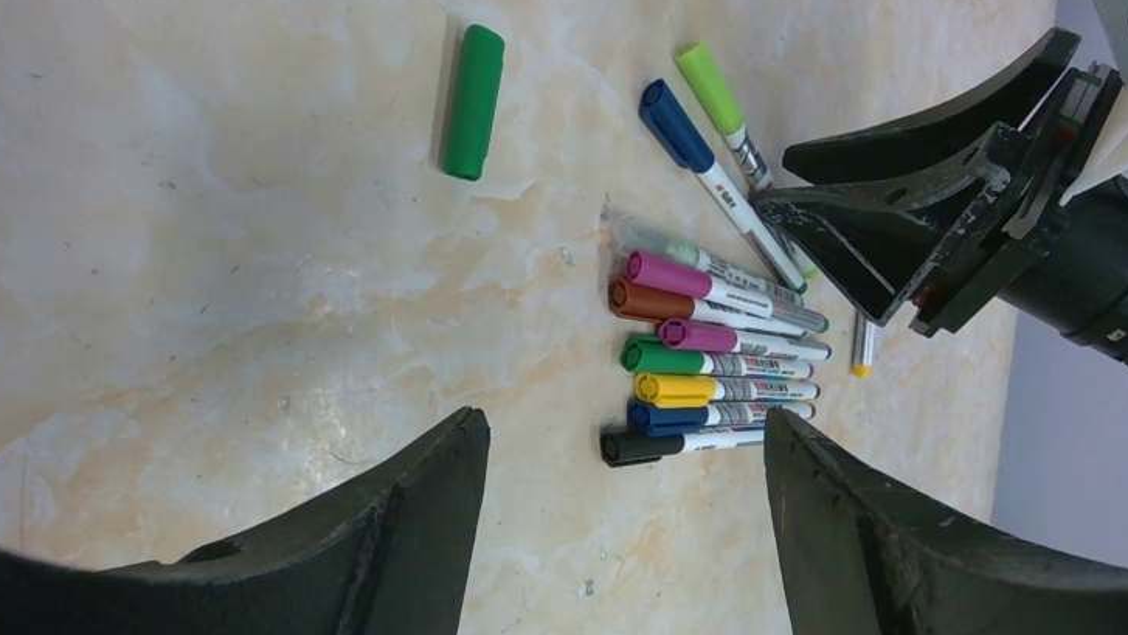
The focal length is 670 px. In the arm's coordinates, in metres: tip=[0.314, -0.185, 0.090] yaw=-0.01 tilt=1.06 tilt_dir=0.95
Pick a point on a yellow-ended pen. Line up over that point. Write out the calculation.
Yellow-ended pen: at (674, 392)
Spot straight below the gripper: (441, 389)
Error right in the picture ≈ 0.098 m
Error up in the picture ≈ -0.010 m
Picture right, in the arm's axes = (cos(yaw), sin(yaw)) = (cos(-0.01), sin(-0.01)) = (1.000, -0.010)
Picture up, in the arm's axes = (-sin(yaw), cos(yaw)) = (0.010, 1.000)
Move = error right * picture right + error up * picture up = 0.098 * (1.000, -0.010) + (-0.010) * (0.010, 1.000) = (0.098, -0.011) m
New position = tip + move = (0.314, -0.185) + (0.098, -0.011) = (0.412, -0.196) m
Length of the move = sqrt(0.098^2 + (-0.011)^2) = 0.099 m
Lined up before the move (within 0.02 m)? 0.099 >= 0.02, so no
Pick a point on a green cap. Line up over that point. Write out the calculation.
Green cap: at (697, 65)
Spot straight below the gripper: (441, 389)
Error right in the picture ≈ 0.105 m
Error up in the picture ≈ 0.117 m
Picture right, in the arm's axes = (cos(yaw), sin(yaw)) = (cos(-0.01), sin(-0.01)) = (1.000, -0.010)
Picture up, in the arm's axes = (-sin(yaw), cos(yaw)) = (0.010, 1.000)
Move = error right * picture right + error up * picture up = 0.105 * (1.000, -0.010) + 0.117 * (0.010, 1.000) = (0.106, 0.116) m
New position = tip + move = (0.314, -0.185) + (0.106, 0.116) = (0.420, -0.069) m
Length of the move = sqrt(0.106^2 + 0.116^2) = 0.157 m
Lined up before the move (within 0.02 m)? 0.157 >= 0.02, so no
